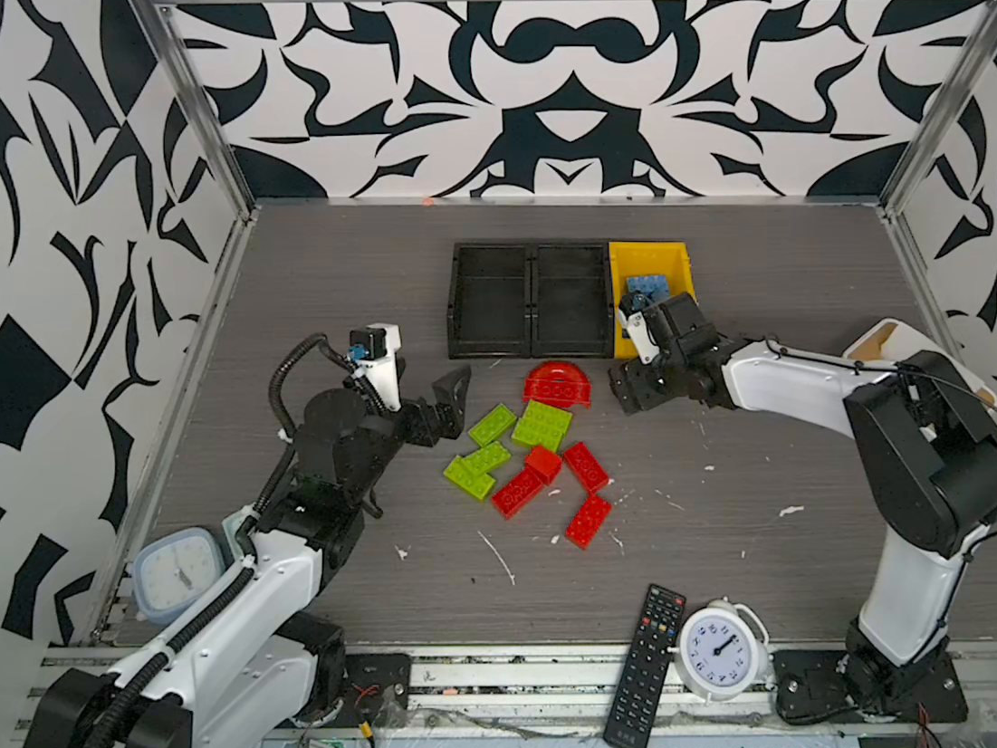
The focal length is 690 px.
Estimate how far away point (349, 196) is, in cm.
127.7
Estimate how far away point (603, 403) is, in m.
0.990
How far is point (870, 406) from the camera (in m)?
0.516
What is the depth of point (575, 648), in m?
0.792
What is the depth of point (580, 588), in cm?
82.8
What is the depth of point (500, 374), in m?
1.016
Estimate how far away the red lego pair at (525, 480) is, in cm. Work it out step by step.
Edges: (496, 510), (554, 451)
Real span ≈ 10.7 cm
Span in the image = √((554 − 496)² + (510 − 451)²) = 83 px
Distance = focal length × real span ÷ span in the image = 690 × 10.7 ÷ 83 = 89.0 cm
